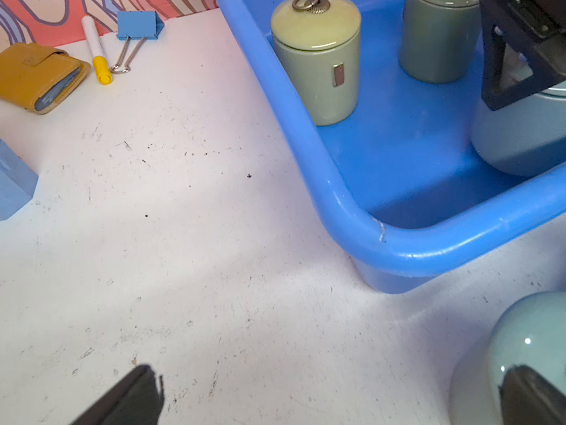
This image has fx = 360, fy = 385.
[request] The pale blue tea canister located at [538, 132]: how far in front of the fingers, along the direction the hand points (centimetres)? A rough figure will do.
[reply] 18 centimetres
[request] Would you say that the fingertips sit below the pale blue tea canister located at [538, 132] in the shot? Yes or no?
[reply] Yes
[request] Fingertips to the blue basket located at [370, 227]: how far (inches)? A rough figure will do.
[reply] 3 inches
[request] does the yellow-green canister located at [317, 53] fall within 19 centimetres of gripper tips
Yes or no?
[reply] No
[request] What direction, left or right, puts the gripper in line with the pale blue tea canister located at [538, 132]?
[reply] Right
